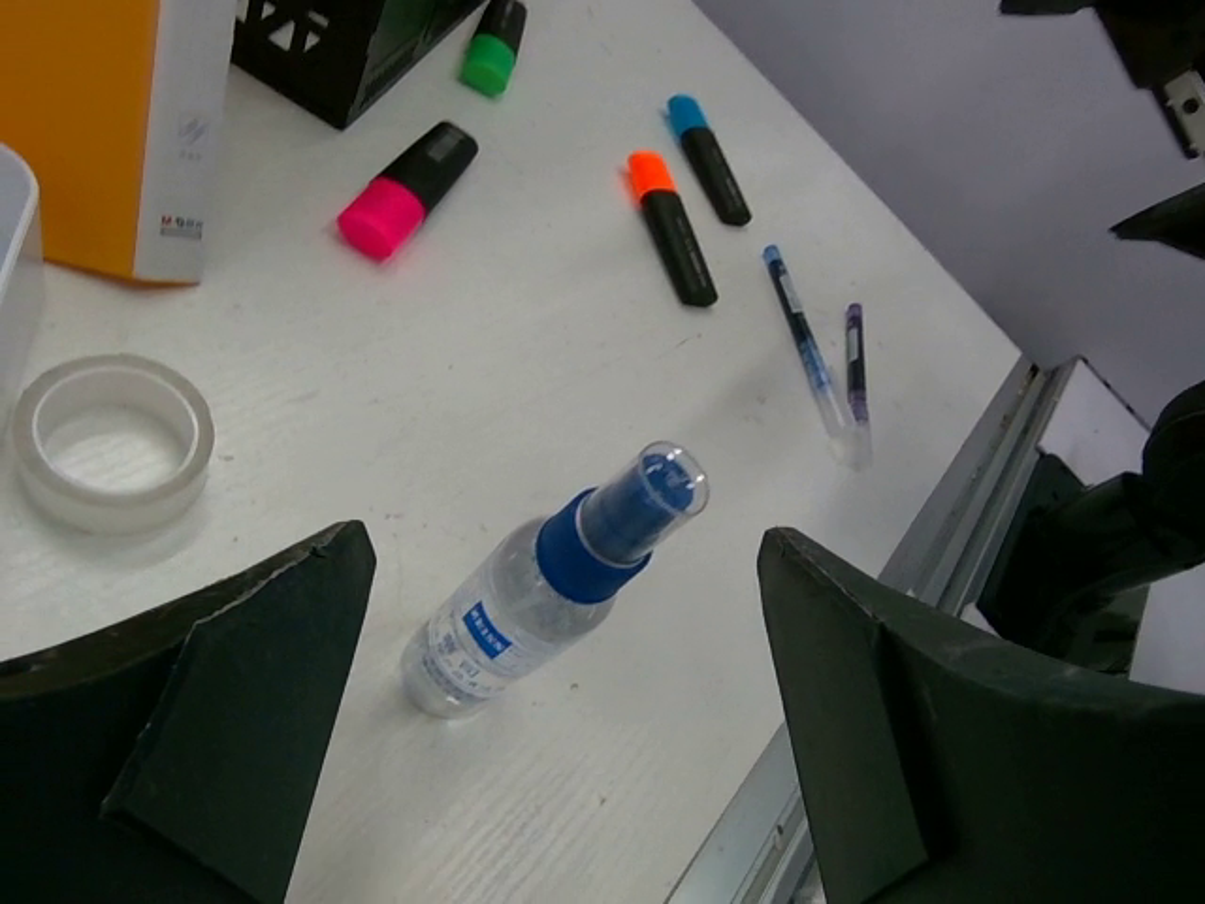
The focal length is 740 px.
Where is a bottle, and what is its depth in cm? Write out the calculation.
Position in the image: (546, 588)
Edges: (508, 536), (596, 624)
Apparent size = sqrt((596 - 508)**2 + (624 - 536)**2) = 124 px
Physical size ~ 3.0 cm
Depth = focal length * physical size / apparent size = 740 * 3.0 / 124 = 17.9 cm
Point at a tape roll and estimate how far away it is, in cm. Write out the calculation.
Position in the image: (127, 381)
Edges: (113, 355), (113, 532)
Apparent size = 532 - 355 = 177 px
Physical size ~ 5.3 cm
Depth = focal length * physical size / apparent size = 740 * 5.3 / 177 = 22.2 cm
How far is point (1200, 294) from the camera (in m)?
0.59
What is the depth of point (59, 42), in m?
0.21
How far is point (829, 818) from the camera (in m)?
0.10
